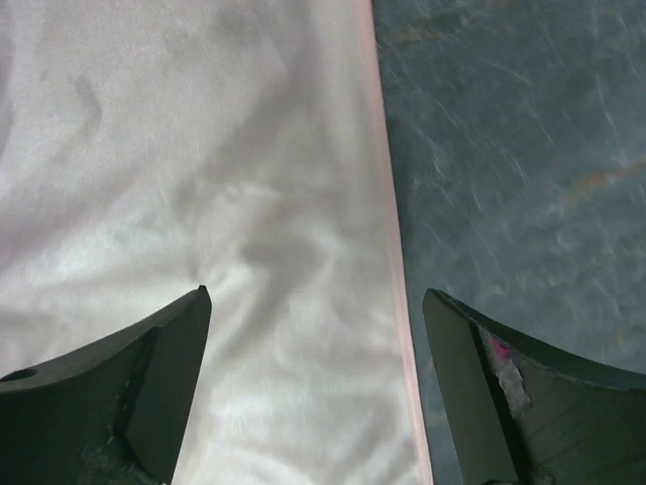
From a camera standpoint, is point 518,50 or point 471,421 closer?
point 471,421

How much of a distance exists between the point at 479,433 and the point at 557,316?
135 millimetres

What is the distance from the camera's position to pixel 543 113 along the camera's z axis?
17.9 cm

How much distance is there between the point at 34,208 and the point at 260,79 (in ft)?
0.41

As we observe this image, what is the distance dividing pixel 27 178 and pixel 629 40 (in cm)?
28.0

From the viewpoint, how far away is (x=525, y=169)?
18.5 centimetres

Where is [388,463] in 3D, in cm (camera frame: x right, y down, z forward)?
(3.9, 12.7, 22.6)

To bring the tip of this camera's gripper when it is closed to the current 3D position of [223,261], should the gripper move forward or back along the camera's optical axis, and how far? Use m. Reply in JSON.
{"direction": "forward", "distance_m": 0.045}

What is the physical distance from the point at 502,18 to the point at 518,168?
0.07 m

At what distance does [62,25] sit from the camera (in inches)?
6.59

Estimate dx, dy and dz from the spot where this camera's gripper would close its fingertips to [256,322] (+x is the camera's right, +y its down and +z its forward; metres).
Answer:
(-0.031, 0.020, 0.054)

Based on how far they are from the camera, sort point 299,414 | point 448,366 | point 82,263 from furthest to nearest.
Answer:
point 299,414 → point 82,263 → point 448,366

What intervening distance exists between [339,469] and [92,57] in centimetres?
24.6

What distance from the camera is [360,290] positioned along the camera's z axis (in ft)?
0.65

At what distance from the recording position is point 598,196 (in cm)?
18.9

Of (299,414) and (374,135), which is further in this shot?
(299,414)

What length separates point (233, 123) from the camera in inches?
7.03

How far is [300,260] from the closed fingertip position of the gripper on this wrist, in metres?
0.05

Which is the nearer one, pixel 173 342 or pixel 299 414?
pixel 173 342

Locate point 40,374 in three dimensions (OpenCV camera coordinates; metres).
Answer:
(-0.054, 0.025, 0.075)

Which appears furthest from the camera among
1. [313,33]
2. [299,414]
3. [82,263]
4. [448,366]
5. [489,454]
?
[299,414]

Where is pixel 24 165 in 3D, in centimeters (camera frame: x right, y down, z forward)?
(-13.8, -3.6, 18.1)

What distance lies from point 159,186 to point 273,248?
0.06 metres

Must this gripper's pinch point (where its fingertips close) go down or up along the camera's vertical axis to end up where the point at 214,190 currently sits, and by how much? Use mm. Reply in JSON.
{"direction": "up", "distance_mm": 46}

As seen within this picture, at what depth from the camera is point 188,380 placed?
0.12 meters

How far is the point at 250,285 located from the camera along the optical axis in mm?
198

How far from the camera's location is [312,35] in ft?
0.56
